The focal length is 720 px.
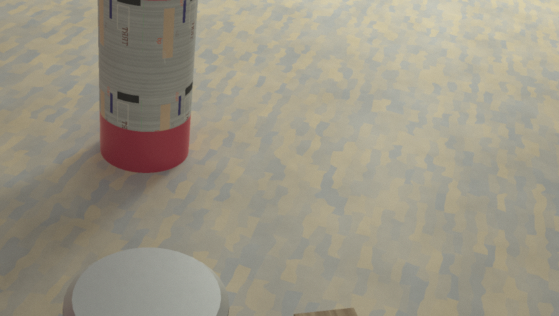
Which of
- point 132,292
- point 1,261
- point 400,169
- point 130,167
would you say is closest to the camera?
point 132,292

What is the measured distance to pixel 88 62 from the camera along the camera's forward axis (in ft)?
2.498

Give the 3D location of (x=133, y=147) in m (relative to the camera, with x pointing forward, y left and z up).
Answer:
(0.587, 0.118, 0.009)

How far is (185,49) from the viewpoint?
561mm

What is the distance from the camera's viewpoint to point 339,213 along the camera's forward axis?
585 millimetres

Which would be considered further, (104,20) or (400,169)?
(400,169)

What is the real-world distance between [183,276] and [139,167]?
0.892 ft

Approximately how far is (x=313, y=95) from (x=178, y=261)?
0.435m

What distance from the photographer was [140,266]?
342mm

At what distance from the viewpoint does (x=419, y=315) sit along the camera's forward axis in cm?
49.6

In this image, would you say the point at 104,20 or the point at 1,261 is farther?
the point at 104,20

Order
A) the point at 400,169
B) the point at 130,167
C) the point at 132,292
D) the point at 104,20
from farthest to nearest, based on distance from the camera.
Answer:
1. the point at 400,169
2. the point at 130,167
3. the point at 104,20
4. the point at 132,292

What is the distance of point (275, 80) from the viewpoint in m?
0.777

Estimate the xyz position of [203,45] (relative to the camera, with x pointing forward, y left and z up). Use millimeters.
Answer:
(833, 88, 130)

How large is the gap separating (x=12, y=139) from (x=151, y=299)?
35.0 centimetres

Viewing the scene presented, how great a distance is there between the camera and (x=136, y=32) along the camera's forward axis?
534 mm

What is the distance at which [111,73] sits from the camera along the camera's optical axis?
56.0 cm

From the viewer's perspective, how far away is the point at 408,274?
0.531 meters

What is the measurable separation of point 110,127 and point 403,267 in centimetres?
25.8

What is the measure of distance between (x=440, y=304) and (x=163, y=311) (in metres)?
0.252

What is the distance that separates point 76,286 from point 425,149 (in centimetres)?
43.6

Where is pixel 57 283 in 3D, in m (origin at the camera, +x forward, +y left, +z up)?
(0.480, 0.148, -0.083)
